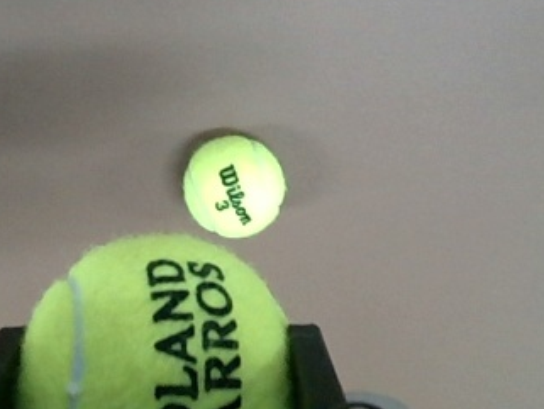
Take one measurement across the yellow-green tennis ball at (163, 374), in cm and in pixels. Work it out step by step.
True size ≈ 5.3 cm
Edges: (20, 377), (289, 373)
Size in the image = √((289 − 20)² + (377 − 373)²) = 269 px
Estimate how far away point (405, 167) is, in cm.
48.1
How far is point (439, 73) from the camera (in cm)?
45.4
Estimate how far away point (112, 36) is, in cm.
44.1
